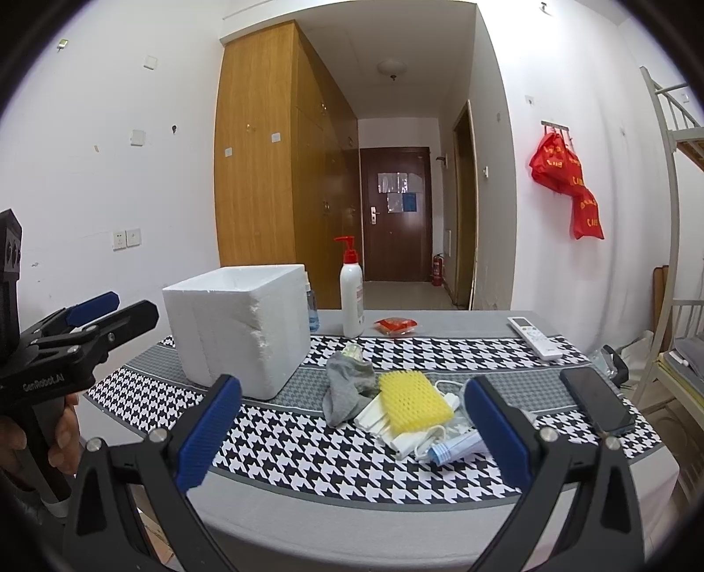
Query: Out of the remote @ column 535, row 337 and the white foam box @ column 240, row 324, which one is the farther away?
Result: the remote
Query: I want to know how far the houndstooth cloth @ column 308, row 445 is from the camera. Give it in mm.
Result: 270 millimeters
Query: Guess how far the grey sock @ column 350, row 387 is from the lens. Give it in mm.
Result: 330 millimeters
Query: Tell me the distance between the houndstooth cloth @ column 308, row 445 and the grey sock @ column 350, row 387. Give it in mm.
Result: 92 millimeters
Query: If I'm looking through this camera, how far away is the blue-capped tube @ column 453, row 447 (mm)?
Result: 213 millimeters
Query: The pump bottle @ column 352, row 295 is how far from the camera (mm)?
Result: 515 millimeters
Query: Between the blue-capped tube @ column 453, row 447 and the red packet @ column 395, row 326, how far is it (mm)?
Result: 331 millimeters
